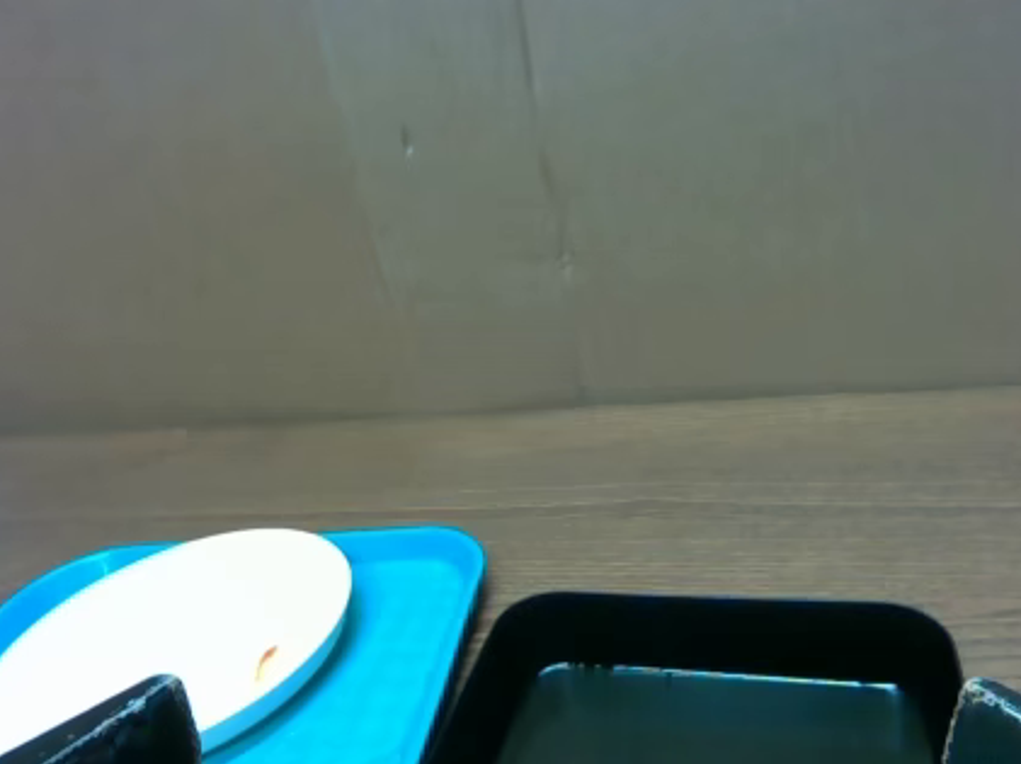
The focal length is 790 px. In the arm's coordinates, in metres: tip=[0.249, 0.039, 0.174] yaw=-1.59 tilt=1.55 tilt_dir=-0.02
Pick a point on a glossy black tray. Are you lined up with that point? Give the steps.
Glossy black tray: pixel (721, 639)
Where the gripper would land if lowered vertically: below the picture
Offset right in the picture ≈ 0.042 m
Offset up in the picture ≈ 0.204 m
Picture right, in the arm's axes = (cos(yaw), sin(yaw)) = (cos(-1.59), sin(-1.59)) = (-0.019, -1.000)
Picture up, in the arm's axes = (-sin(yaw), cos(yaw)) = (1.000, -0.019)
Move = offset right × picture right + offset up × picture up = 0.042 × (-0.019, -1.000) + 0.204 × (1.000, -0.019) = (0.203, -0.046) m
Target = tip + move = (0.249, 0.039) + (0.203, -0.046) = (0.452, -0.007) m
Distance to move = √(0.203² + (-0.046)²) = 0.208 m
Lined up (within 0.02 m)? 0.208 ≥ 0.02, so no
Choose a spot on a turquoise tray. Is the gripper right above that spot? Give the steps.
Turquoise tray: pixel (394, 653)
Where the gripper would land if lowered vertically: below the picture
Offset right in the picture ≈ -0.120 m
Offset up in the picture ≈ 0.242 m
Picture right, in the arm's axes = (cos(yaw), sin(yaw)) = (cos(-1.59), sin(-1.59)) = (-0.019, -1.000)
Picture up, in the arm's axes = (-sin(yaw), cos(yaw)) = (1.000, -0.019)
Move = offset right × picture right + offset up × picture up = -0.120 × (-0.019, -1.000) + 0.242 × (1.000, -0.019) = (0.244, 0.115) m
Target = tip + move = (0.249, 0.039) + (0.244, 0.115) = (0.493, 0.154) m
Distance to move = √(0.244² + 0.115²) = 0.270 m
Lined up (within 0.02 m)? 0.270 ≥ 0.02, so no
